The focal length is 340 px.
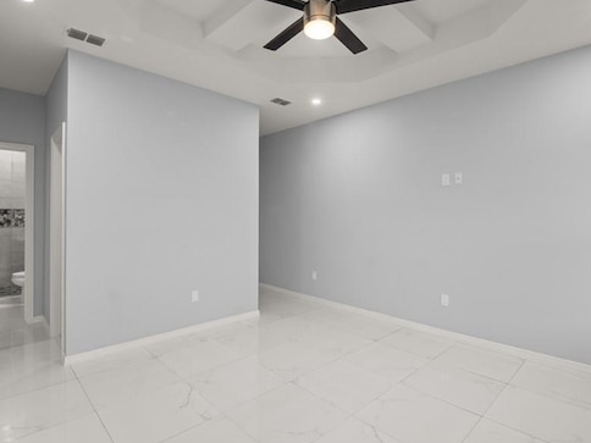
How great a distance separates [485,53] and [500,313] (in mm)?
2360

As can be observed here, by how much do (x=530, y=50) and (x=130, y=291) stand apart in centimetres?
415

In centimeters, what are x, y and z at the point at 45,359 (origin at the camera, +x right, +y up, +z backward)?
(-218, -120, -308)

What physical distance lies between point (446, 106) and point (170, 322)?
3666 mm

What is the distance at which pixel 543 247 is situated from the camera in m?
2.95

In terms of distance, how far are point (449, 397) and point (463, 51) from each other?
2.74 meters

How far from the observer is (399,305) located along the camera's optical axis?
4037mm

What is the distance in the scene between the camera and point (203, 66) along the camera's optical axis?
325 cm

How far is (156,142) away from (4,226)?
13.5ft

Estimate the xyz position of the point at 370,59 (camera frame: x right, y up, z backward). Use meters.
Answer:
(0.77, 1.67, -3.46)

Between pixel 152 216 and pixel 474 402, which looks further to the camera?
pixel 152 216

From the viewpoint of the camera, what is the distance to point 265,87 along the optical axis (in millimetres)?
3719

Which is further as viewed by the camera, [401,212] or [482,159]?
[401,212]

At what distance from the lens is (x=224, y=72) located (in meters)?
3.39

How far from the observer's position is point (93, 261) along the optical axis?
3099mm

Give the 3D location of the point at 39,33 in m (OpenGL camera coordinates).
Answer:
(-2.01, 1.48, -2.70)

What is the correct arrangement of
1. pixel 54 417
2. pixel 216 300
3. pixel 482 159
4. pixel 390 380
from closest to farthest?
1. pixel 54 417
2. pixel 390 380
3. pixel 482 159
4. pixel 216 300

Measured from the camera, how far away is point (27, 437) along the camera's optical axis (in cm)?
202

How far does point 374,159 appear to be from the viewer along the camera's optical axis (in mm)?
4266

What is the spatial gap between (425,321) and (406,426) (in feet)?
6.12

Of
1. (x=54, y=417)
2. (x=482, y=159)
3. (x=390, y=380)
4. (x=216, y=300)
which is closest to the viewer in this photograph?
(x=54, y=417)

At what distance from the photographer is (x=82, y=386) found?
261 cm

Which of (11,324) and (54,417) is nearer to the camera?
(54,417)
